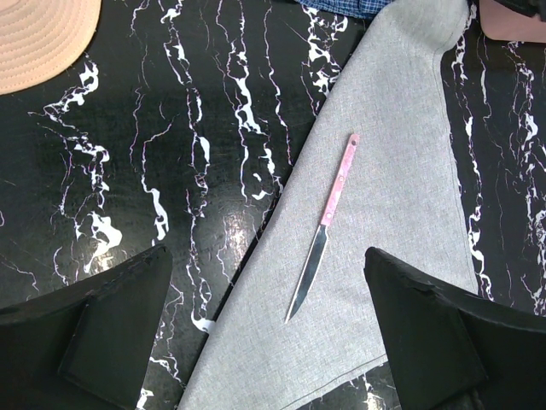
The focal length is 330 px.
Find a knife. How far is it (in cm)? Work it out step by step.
Pixel: (319, 243)
Endpoints: (294, 315), (357, 135)
Apparent size = √((357 − 294)² + (315 − 135)²) = 191 px
Real size ≈ 22.9 cm
Depth = focal length × real size ÷ apparent size = 330 × 22.9 ÷ 191 = 39.6 cm
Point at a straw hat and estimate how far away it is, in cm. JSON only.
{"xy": [44, 33], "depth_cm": 28.5}
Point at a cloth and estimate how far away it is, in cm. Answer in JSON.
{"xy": [398, 207], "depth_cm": 42.9}
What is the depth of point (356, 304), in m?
0.412
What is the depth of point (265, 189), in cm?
37.4
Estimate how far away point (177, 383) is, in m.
0.348
